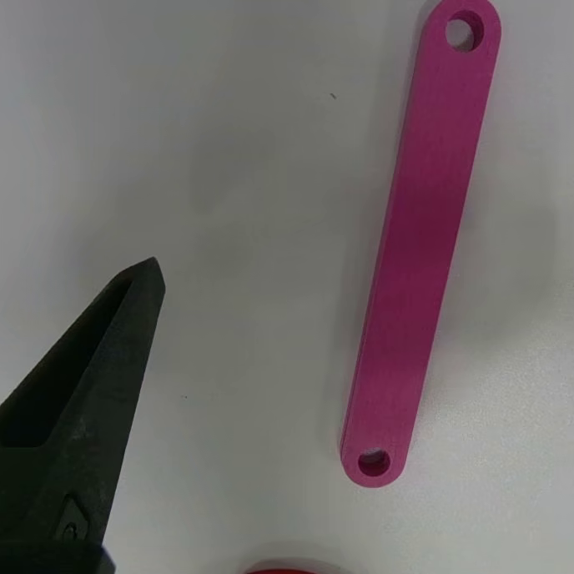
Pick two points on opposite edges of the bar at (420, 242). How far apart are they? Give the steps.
Physical size ≈ 1.9 cm
Edge pixels: (382, 234), (454, 249)
Apparent size = sqrt((454 - 382)^2 + (249 - 234)^2) = 74 px
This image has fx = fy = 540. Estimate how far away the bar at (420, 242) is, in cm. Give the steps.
Depth = focal length * physical size / apparent size = 540 * 1.9 / 74 = 13.9 cm
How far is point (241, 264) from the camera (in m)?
0.144
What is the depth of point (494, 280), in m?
0.148
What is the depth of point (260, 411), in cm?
15.4
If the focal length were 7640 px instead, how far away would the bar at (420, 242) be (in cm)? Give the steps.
Depth = focal length * physical size / apparent size = 7640 * 1.9 / 74 = 196.2 cm
